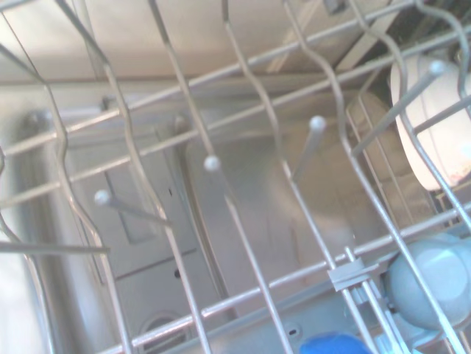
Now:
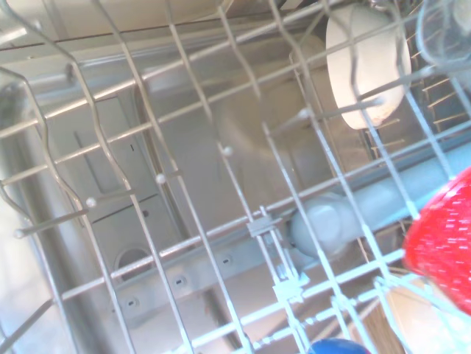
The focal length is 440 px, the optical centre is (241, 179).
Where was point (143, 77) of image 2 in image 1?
[192, 81]
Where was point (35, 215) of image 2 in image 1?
[45, 266]
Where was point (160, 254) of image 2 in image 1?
[203, 314]
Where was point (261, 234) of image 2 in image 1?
[349, 288]
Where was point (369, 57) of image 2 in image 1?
[442, 107]
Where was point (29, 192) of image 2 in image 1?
[40, 235]
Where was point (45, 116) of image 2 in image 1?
[68, 128]
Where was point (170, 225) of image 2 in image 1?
[210, 292]
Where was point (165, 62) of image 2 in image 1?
[211, 105]
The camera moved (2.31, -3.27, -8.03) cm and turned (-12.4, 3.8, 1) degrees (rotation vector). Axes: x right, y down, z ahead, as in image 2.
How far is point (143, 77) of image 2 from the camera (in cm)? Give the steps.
Match in image 1: (192, 81)
Lens distortion: small
Corrected for the turn = (192, 81) rotated by (12.4, -3.8, -1) degrees = (154, -26)
Parallax in y = -26 − 77 = -103 px
Pixels from centre = -26 − 179 = -205 px
Depth = (focal length × move down − pixels from centre × move ahead) / parallax = (440 × (-3.27) − (-205) × (-8.03)) / (-103) = (-1438.8 − 1646.15) / (-103) = -3084.95 / (-103) = 30.0 cm
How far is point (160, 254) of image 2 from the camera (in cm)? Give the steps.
Match in image 1: (203, 314)
Lens distortion: small
Corrected for the turn = (203, 314) rotated by (12.4, -3.8, -1) degrees = (177, 216)
Parallax in y = 216 − 254 = -38 px
Pixels from centre = 216 − 179 = 37 px
Depth = (focal length × move down − pixels from centre × move ahead) / parallax = (440 × (-3.27) − 37 × (-8.03)) / (-38) = (-1438.8 − (-297.11)) / (-38) = -1141.69 / (-38) = 30.0 cm
